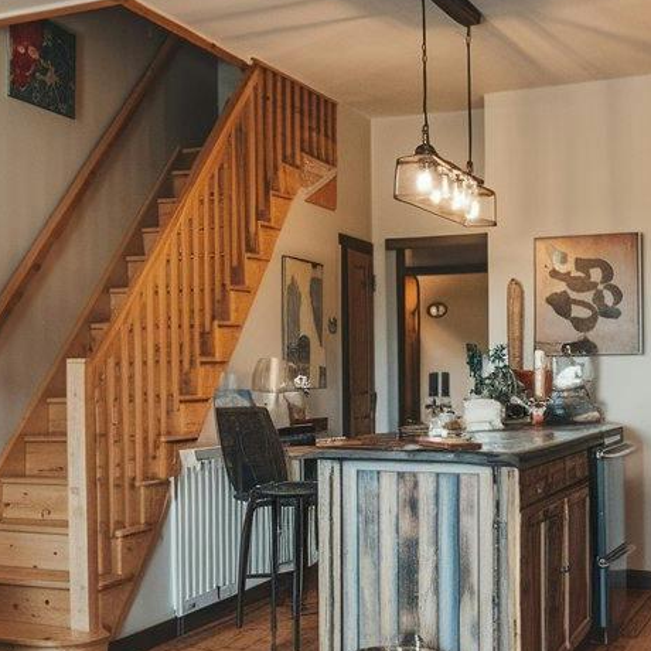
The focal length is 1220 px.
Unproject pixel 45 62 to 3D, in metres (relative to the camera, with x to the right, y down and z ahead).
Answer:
(-1.46, -1.37, 6.32)

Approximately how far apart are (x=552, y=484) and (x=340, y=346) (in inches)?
138

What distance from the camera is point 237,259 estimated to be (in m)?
6.72

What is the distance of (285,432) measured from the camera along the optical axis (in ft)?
23.3

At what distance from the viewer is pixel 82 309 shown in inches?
265

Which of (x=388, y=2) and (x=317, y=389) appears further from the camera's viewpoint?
(x=317, y=389)

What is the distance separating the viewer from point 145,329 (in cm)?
563

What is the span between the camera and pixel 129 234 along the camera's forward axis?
7267mm

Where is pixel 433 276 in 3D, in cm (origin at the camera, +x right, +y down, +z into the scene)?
(106, -48, 1237)

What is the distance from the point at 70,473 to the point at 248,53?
8.73ft

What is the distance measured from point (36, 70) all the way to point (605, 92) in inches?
133

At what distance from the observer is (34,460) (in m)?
6.02

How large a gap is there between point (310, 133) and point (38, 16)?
2446 mm

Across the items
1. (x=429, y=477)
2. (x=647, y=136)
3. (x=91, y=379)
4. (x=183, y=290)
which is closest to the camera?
(x=429, y=477)

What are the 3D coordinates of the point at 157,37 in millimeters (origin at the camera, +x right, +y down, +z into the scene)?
(-1049, -1791, 7619)

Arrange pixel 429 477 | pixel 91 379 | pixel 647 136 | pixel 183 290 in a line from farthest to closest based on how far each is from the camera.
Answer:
pixel 647 136
pixel 183 290
pixel 91 379
pixel 429 477

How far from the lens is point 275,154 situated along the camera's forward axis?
279 inches

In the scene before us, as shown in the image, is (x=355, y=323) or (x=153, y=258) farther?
(x=355, y=323)

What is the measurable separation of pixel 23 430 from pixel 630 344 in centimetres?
356

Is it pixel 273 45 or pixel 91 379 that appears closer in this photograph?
pixel 91 379

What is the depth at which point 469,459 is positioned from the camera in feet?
13.8

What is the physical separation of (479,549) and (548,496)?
0.65m

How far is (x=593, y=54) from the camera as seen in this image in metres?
6.84
